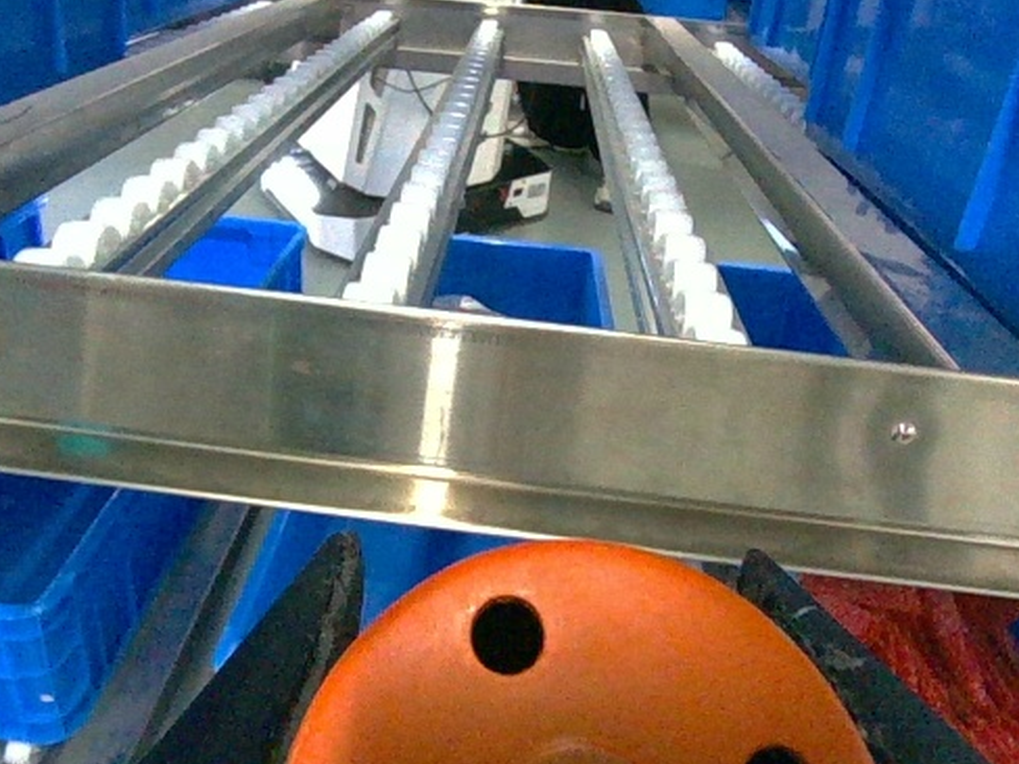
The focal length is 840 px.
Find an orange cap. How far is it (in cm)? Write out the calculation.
Position in the image: (554, 675)
Endpoints: (328, 676), (821, 676)
Apparent span = 821 − 328 = 493 px
Real span ≈ 3.9 cm
Distance = focal length × real span / apparent span = 840 × 3.9 / 493 = 6.6 cm
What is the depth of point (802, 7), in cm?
88.7
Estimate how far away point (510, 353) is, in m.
0.297
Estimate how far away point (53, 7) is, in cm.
60.6
